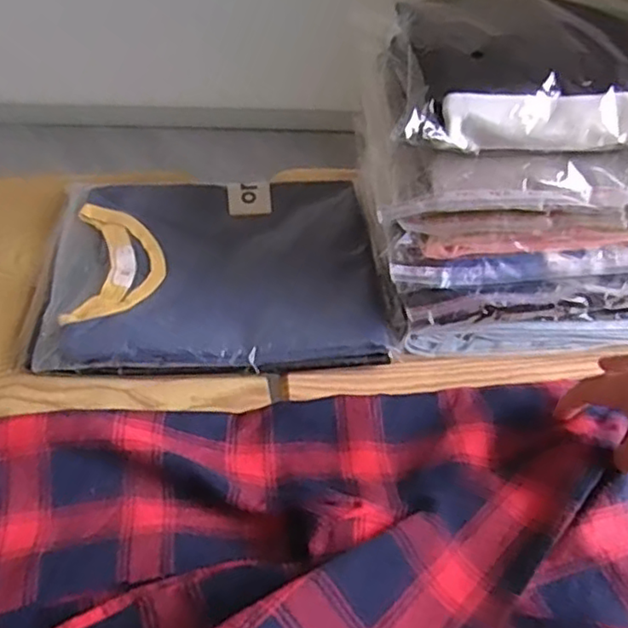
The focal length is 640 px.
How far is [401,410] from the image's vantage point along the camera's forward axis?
0.463 meters

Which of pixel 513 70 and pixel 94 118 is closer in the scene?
pixel 513 70

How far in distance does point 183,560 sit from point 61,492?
0.095 m

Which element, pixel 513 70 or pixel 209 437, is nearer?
pixel 513 70

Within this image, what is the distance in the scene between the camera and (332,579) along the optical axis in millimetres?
329

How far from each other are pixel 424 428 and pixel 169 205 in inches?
11.76

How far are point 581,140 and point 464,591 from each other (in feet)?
0.889

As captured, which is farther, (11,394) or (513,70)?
(11,394)

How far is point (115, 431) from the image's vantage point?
0.422 m

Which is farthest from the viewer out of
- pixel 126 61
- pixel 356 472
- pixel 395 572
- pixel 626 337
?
pixel 126 61

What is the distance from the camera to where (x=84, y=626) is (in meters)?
0.340

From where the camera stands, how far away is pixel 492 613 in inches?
13.89

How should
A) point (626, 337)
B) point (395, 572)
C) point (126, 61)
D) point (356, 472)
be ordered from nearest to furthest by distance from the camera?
point (395, 572) → point (356, 472) → point (626, 337) → point (126, 61)

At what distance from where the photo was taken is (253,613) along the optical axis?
31.0 centimetres

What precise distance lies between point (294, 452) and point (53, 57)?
205.4 centimetres

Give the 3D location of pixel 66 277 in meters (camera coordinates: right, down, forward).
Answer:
(-0.199, -0.029, 0.516)

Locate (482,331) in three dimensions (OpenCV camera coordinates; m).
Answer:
(0.134, 0.014, 0.509)

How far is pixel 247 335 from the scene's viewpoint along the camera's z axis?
0.489 metres

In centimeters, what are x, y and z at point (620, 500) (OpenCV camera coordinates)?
(19.9, 12.1, 41.8)

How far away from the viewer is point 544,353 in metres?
0.527

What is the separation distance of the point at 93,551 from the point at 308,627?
139mm

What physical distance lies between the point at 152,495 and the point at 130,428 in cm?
4.7

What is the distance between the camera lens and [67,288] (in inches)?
19.99
